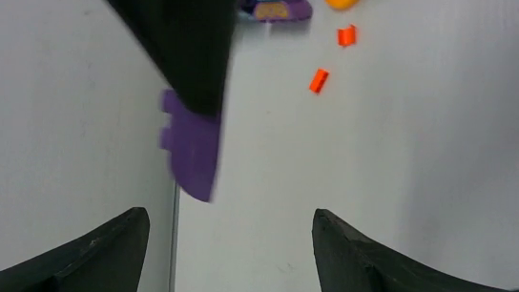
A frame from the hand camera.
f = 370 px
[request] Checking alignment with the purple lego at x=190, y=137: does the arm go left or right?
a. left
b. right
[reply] a
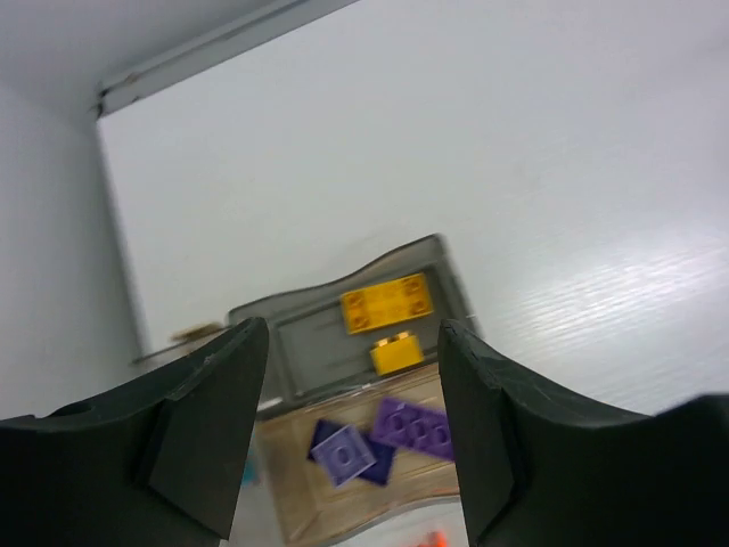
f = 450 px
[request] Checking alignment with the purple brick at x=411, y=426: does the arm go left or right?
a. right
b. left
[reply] a
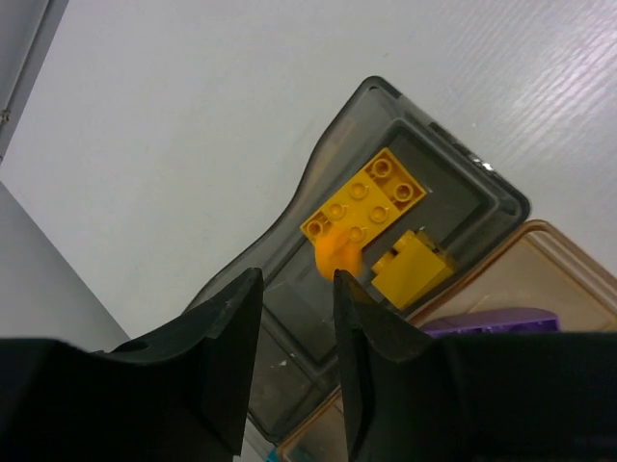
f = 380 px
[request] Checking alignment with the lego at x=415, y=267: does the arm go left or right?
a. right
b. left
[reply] a
